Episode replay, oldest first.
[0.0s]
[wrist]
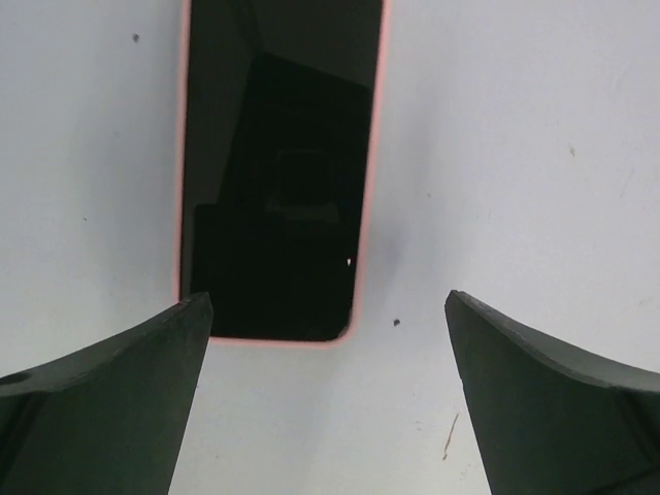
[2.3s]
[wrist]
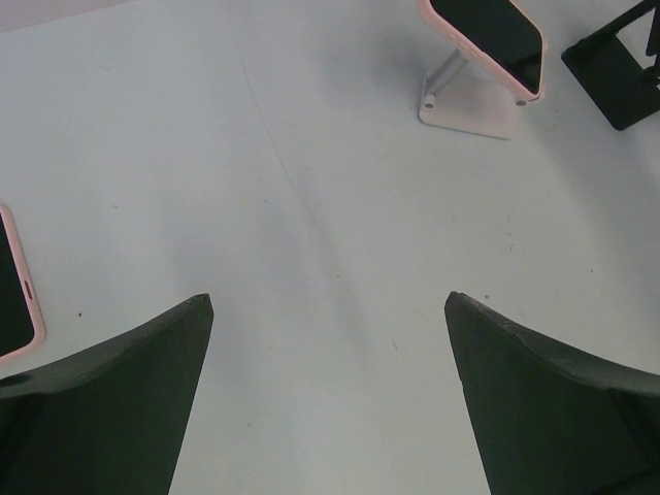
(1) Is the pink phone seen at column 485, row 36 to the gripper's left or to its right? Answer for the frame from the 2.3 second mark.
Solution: right
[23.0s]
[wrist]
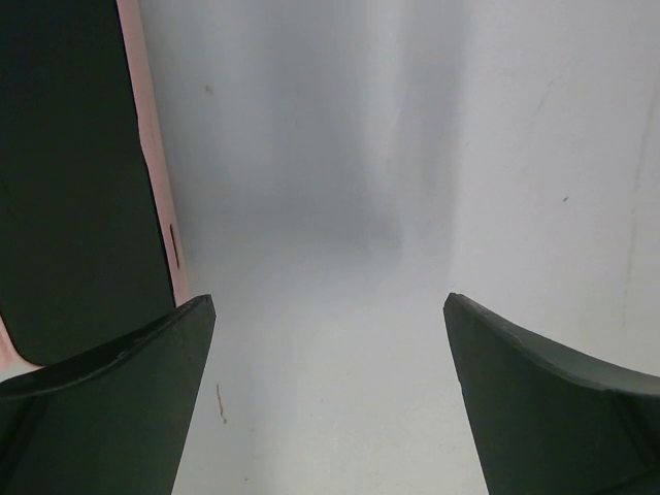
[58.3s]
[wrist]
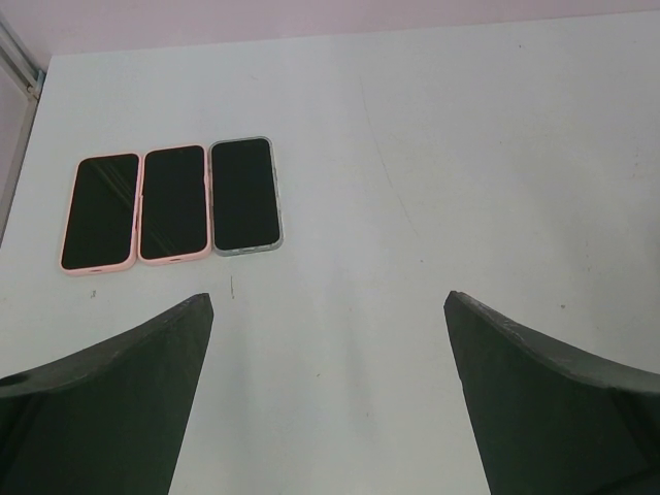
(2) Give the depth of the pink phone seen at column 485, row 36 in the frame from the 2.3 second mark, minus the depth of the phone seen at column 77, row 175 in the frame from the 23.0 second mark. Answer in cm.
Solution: 18.6 centimeters
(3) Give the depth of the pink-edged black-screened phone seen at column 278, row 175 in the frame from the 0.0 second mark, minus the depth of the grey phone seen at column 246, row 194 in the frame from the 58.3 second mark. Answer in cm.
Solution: -29.8 centimeters
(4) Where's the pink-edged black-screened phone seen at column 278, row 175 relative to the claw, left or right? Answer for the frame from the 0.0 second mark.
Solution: left
